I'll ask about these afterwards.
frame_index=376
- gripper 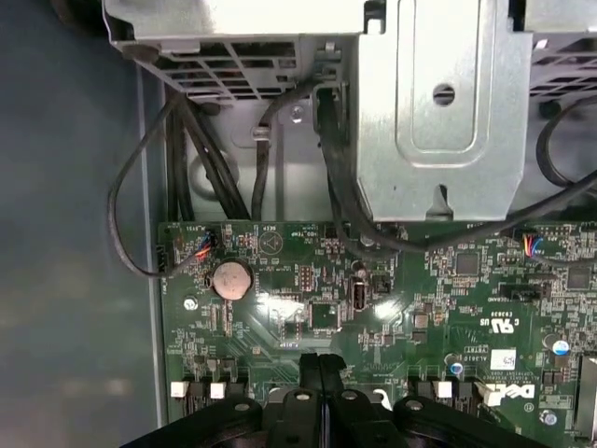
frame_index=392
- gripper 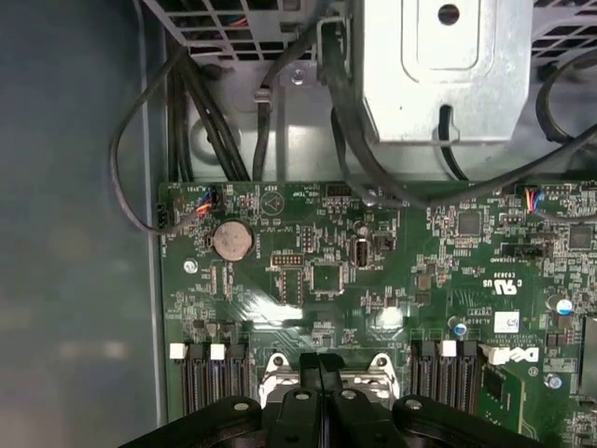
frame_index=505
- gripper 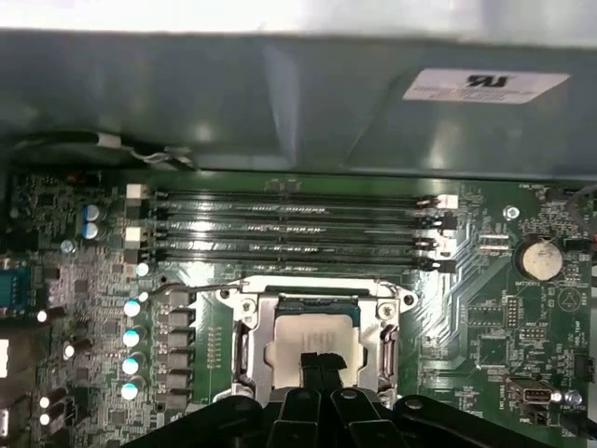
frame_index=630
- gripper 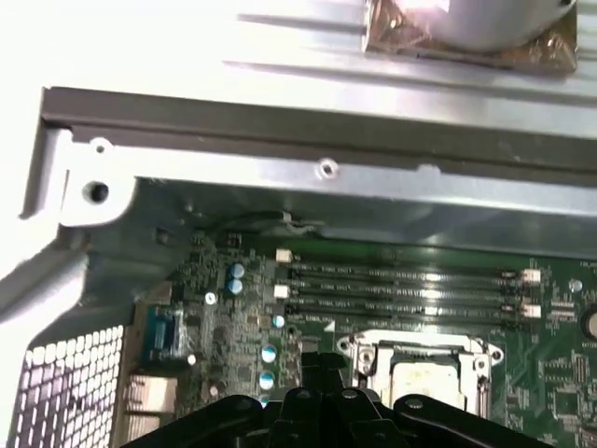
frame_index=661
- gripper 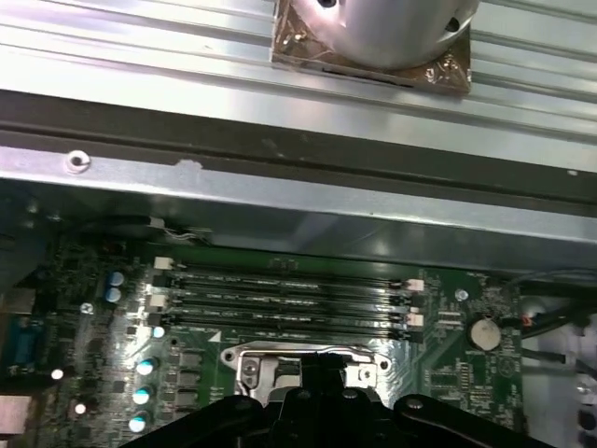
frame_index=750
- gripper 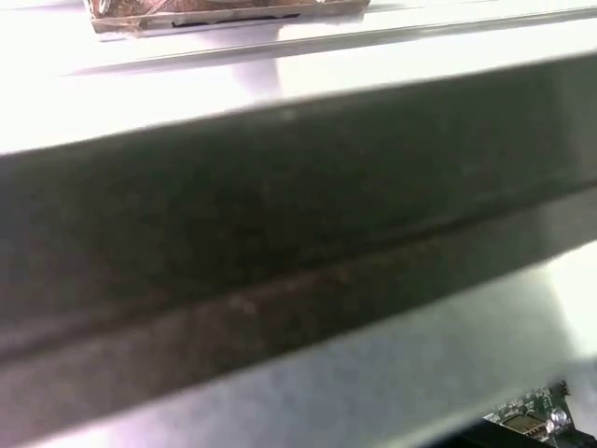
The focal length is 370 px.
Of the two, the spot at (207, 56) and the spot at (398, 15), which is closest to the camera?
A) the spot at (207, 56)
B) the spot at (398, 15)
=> A
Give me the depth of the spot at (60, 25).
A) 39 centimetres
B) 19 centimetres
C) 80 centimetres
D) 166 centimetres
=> B
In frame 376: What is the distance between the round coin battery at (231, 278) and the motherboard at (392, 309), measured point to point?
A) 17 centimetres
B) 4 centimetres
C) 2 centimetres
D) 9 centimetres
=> D
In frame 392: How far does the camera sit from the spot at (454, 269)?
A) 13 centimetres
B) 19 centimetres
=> B
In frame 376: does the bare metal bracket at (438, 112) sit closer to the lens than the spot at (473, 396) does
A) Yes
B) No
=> A
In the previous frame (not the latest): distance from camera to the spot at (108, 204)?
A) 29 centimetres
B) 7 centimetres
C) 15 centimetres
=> C
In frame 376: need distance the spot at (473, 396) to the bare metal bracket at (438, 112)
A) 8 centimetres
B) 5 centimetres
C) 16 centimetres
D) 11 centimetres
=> C
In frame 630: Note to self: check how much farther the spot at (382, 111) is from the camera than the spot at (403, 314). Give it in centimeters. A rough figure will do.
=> 5 centimetres
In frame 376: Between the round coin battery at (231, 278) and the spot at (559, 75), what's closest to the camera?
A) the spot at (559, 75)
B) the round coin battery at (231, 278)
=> A
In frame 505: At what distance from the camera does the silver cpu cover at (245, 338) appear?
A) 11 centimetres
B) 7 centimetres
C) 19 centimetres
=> C
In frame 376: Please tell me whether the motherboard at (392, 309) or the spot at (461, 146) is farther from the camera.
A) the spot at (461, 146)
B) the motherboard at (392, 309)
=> B
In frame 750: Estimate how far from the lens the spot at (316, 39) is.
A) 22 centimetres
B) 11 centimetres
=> A
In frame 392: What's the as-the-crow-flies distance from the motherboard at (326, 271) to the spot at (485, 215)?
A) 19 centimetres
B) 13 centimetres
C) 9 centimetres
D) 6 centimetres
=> C
